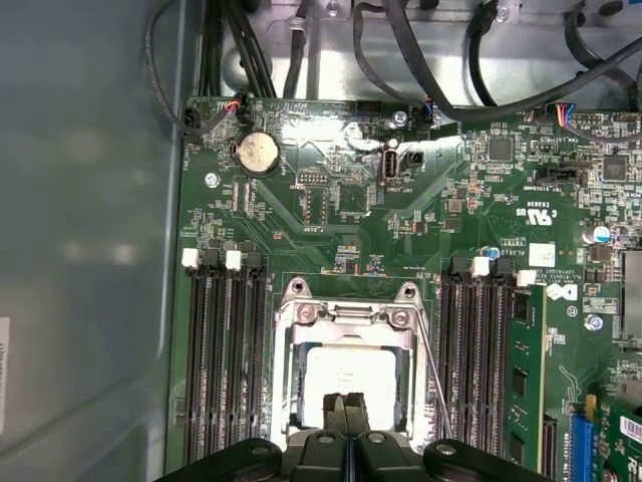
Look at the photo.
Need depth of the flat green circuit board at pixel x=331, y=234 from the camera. The camera is 20.1 cm from the flat green circuit board at pixel x=331, y=234.
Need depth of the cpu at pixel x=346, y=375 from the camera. The camera is 19.0 cm from the cpu at pixel x=346, y=375.
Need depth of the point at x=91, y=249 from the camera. The camera is 13.3 cm from the point at x=91, y=249.
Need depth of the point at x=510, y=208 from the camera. The camera is 20.0 cm from the point at x=510, y=208.
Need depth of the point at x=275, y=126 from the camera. The camera is 20.4 cm from the point at x=275, y=126.
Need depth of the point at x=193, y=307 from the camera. The camera is 19.5 cm from the point at x=193, y=307.
